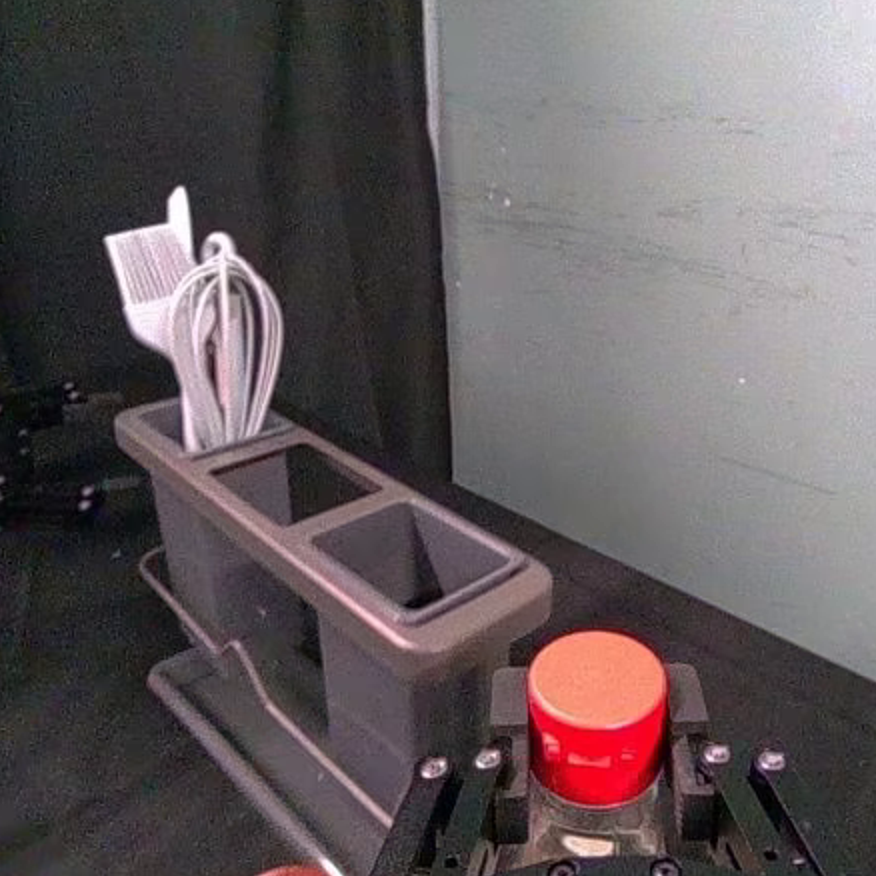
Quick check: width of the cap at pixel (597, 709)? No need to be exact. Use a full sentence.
The real width of the cap at pixel (597, 709) is roughly 25 millimeters.

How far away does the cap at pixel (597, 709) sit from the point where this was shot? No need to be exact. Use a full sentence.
The camera sees the cap at pixel (597, 709) at a depth of 137 millimeters.

